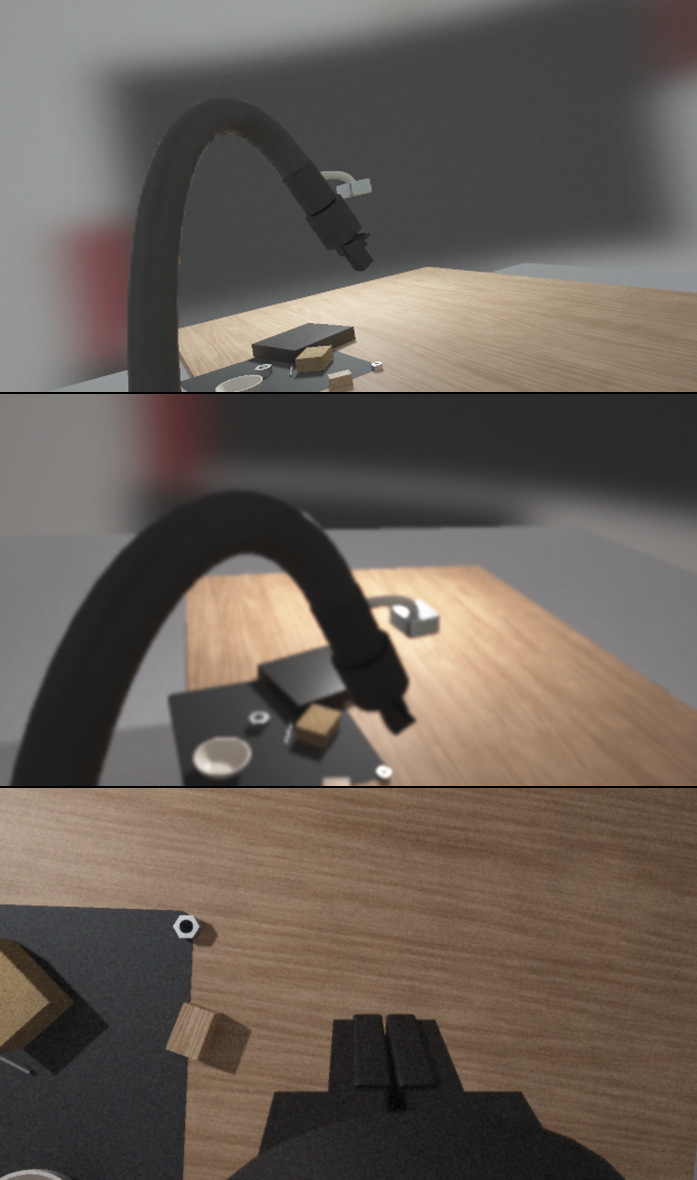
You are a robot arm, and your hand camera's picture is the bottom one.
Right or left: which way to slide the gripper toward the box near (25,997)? left
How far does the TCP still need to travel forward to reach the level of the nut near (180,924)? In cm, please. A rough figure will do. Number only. 22
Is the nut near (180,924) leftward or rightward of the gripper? left
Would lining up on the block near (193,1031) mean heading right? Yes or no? no
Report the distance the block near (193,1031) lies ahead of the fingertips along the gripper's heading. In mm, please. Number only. 171
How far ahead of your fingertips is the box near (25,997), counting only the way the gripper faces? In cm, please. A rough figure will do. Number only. 17
